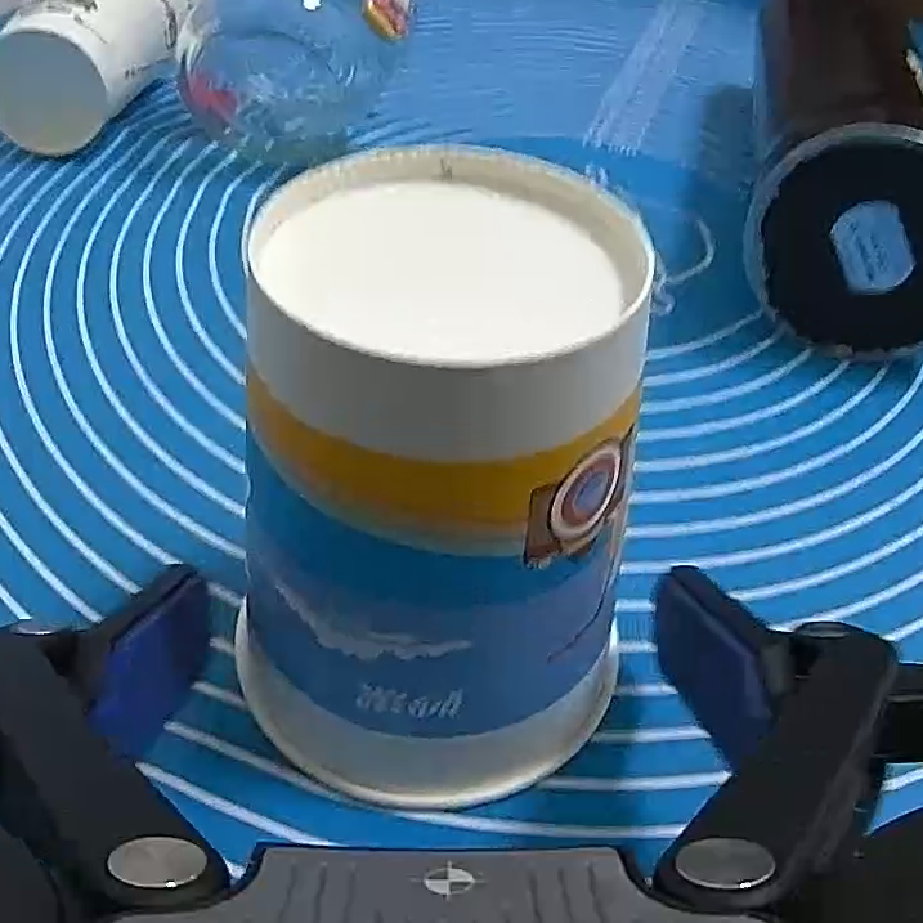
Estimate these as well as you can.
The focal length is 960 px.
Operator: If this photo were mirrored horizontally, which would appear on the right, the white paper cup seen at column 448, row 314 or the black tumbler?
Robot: the white paper cup
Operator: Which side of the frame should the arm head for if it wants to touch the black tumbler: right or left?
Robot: right
